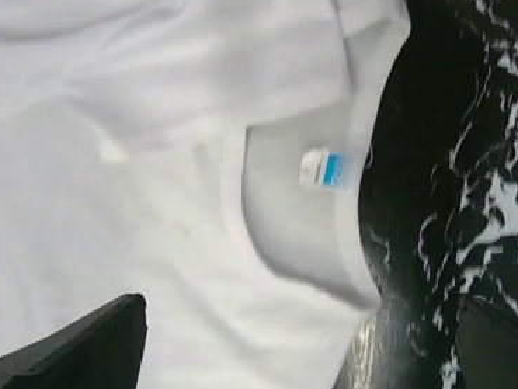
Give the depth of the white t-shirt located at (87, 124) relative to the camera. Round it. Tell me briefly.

That's 34 cm.

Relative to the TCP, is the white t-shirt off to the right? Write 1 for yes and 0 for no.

0

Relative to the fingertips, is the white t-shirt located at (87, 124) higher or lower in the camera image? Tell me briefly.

The white t-shirt located at (87, 124) is higher in the camera image.

